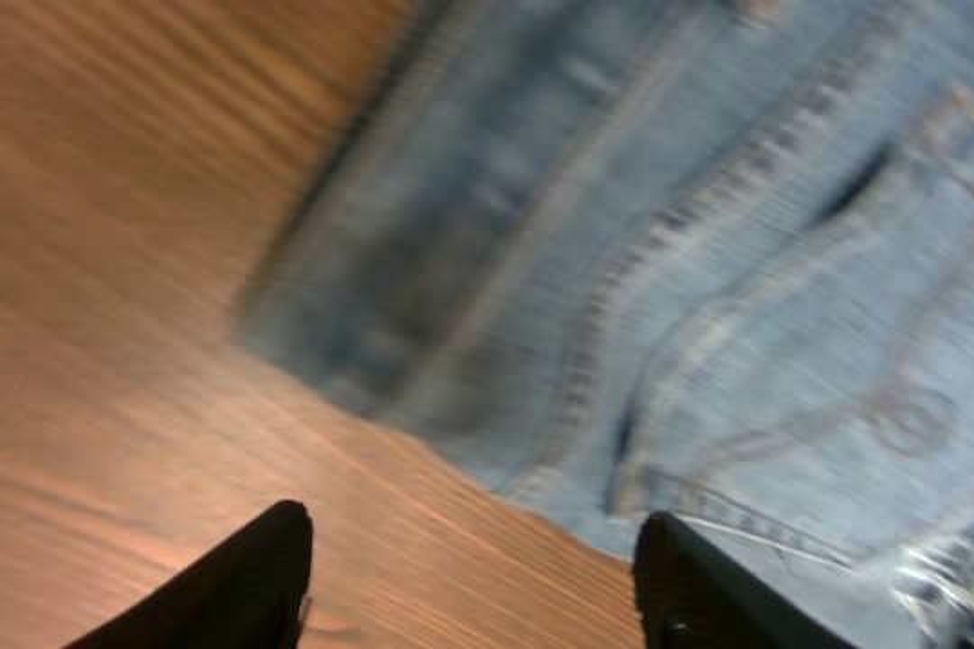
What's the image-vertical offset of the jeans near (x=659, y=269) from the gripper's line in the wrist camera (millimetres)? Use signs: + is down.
-16

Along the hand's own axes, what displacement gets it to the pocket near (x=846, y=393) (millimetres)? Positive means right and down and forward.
[+119, +29, +87]

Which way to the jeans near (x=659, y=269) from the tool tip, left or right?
right

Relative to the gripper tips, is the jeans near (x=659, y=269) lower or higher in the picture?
higher

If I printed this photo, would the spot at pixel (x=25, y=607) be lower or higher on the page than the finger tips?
lower

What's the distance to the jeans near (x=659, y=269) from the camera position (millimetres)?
160

